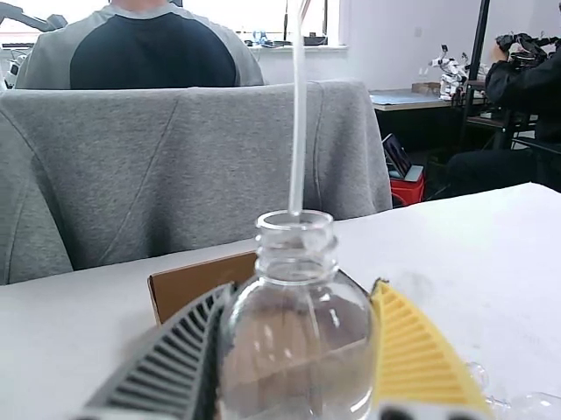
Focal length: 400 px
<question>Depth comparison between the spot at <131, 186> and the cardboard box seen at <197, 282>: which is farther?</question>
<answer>the spot at <131, 186></answer>
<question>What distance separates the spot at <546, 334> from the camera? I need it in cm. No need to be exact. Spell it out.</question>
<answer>thirty-two centimetres</answer>
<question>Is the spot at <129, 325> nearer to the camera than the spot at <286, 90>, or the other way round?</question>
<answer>the spot at <129, 325></answer>
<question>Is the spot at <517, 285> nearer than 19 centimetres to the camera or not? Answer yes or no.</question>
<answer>no</answer>
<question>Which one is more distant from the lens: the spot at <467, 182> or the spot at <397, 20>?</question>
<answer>the spot at <397, 20></answer>
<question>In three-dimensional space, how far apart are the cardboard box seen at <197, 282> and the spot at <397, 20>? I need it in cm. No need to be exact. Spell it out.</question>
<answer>two hundred seventy-nine centimetres</answer>
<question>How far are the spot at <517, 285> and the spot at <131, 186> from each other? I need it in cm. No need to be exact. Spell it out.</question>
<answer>forty-one centimetres</answer>
